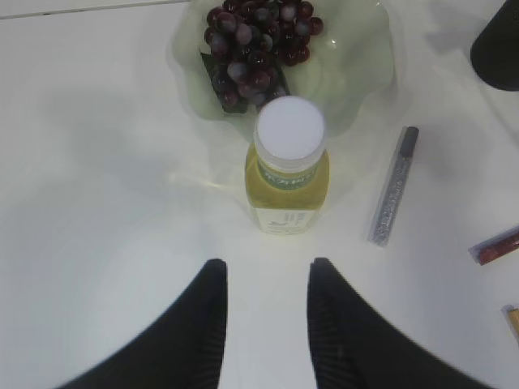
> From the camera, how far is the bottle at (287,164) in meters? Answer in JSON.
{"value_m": 0.219}
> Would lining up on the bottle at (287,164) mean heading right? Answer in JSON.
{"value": true}
